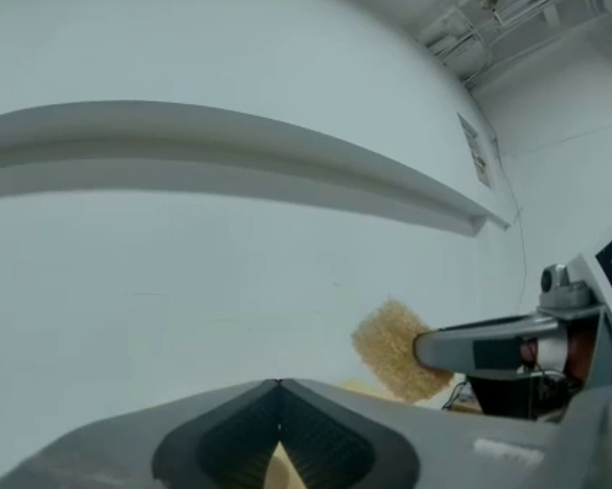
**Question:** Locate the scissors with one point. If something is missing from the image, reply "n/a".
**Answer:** n/a

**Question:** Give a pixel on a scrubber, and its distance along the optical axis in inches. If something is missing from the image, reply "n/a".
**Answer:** (392,346), 6.6 in

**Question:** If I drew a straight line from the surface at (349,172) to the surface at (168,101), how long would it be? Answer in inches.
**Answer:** 25.3

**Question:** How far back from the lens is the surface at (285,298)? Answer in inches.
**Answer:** 24.3

